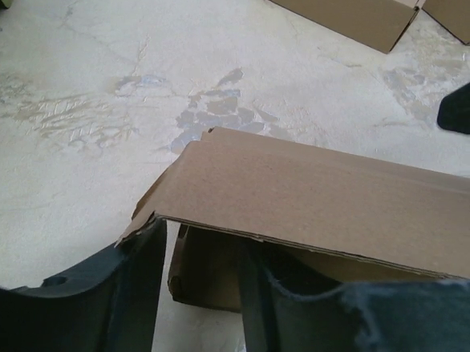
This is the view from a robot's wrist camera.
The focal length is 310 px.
<question>Compute the lateral displacement of the box at column 390, row 220 from the center of the fingertips.
1: right: 0.065 meters
2: left: 0.065 meters</question>
<answer>1</answer>
<question>How far should you strafe to line up with the brown cardboard at column 447, row 4?
1: left: 0.285 meters
2: right: 0.285 meters</question>
<answer>2</answer>
<question>what is distance of the box at column 390, row 220 to the camera
1: 0.059 meters
2: 0.103 meters</question>
<answer>2</answer>
<question>How far forward is the brown cardboard at column 447, row 4, measured from the fingertips along where the gripper points?
1: 0.154 meters
2: 0.311 meters
3: 0.219 meters
4: 0.108 meters</question>
<answer>2</answer>
